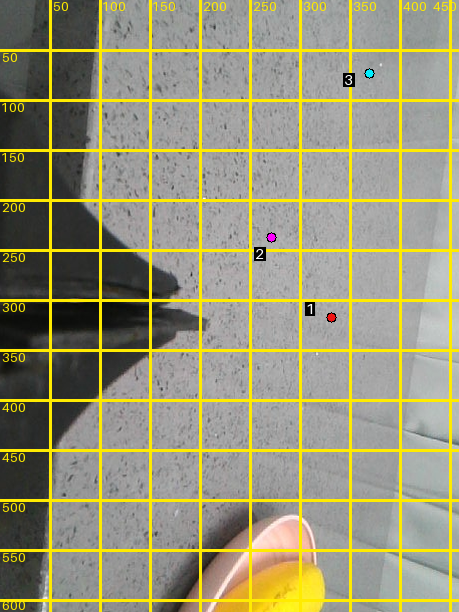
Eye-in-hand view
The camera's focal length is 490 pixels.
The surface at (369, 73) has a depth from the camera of 16.0 inches.
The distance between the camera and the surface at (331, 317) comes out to 16.3 inches.
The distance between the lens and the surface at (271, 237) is 12.0 inches.
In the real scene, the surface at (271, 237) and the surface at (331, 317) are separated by 5.3 inches, point to point.
